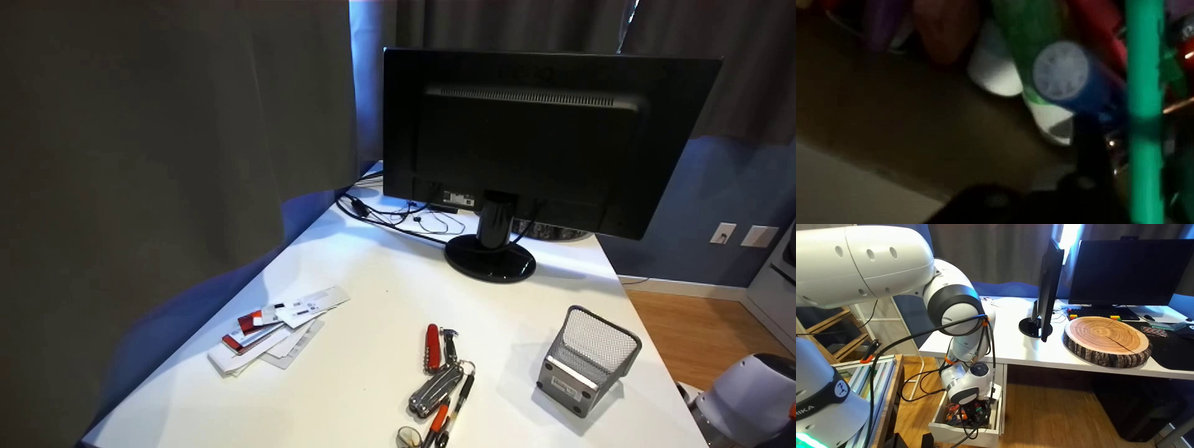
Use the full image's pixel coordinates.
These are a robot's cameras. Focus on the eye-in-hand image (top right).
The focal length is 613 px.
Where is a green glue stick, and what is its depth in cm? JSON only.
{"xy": [1024, 11], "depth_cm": 17.5}
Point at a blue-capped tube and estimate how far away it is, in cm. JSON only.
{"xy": [1066, 74], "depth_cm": 16.6}
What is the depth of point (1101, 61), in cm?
19.2
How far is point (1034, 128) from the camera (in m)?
0.22
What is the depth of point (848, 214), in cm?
20.6
